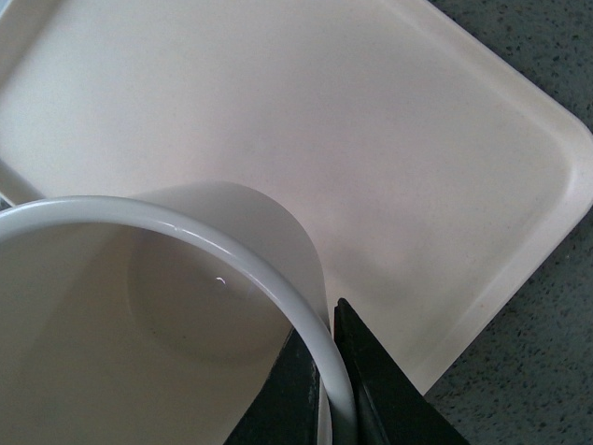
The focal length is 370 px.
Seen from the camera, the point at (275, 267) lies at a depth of 66 mm.
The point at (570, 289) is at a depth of 198 mm.
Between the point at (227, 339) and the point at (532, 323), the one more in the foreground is the point at (227, 339).
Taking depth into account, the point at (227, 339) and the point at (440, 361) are 115 mm apart.
